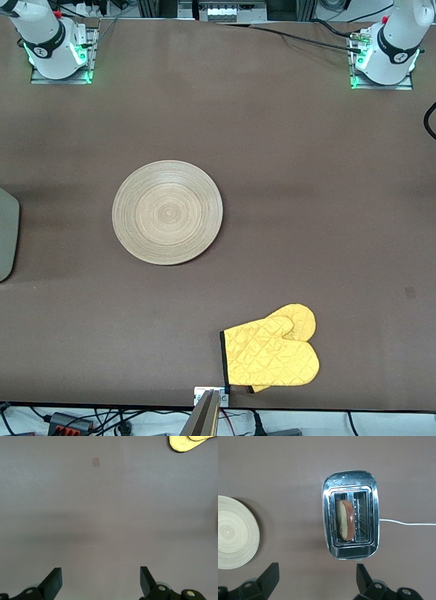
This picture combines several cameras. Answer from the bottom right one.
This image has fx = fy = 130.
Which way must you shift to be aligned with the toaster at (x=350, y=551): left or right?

Right

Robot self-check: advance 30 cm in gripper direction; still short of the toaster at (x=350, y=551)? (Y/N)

N

